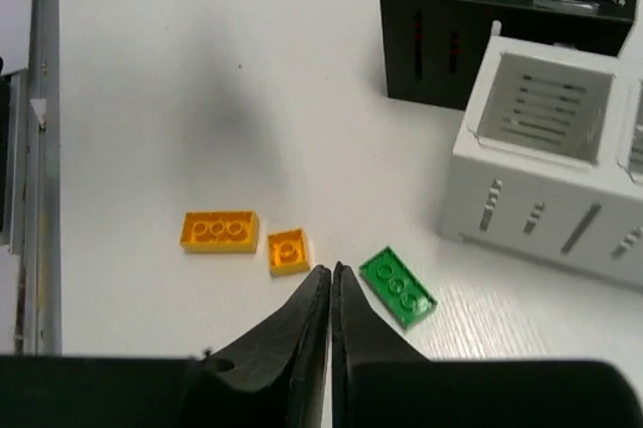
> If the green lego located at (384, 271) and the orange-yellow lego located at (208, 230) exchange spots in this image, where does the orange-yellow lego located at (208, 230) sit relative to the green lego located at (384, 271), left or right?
Right.
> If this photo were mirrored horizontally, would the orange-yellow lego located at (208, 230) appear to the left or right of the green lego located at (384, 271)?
Right.
